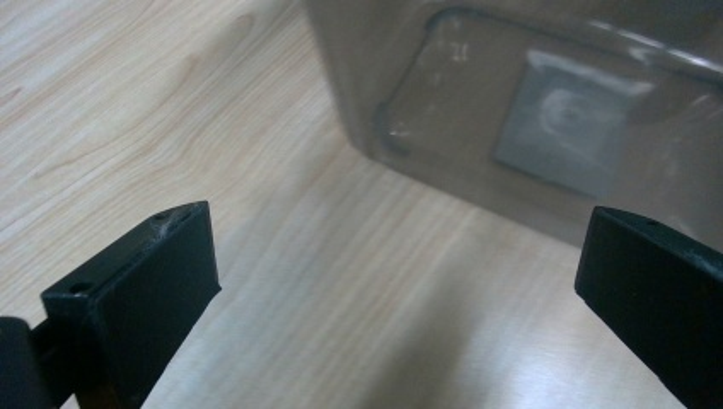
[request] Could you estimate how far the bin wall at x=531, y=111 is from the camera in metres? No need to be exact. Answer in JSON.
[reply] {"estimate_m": 0.18}
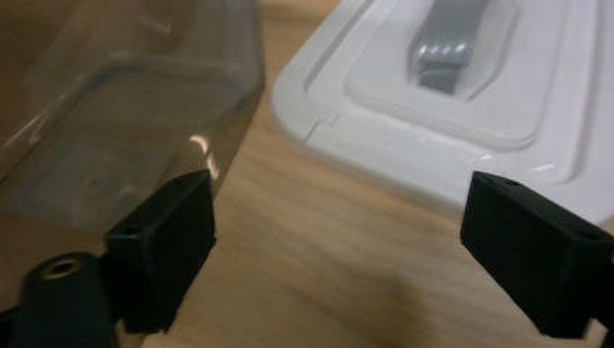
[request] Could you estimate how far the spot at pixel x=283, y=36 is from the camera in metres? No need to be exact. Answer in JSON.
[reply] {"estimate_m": 0.22}
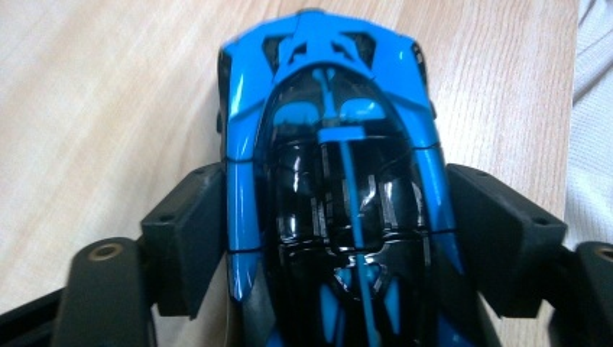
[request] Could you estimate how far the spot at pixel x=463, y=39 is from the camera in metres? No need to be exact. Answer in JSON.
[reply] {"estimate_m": 0.14}
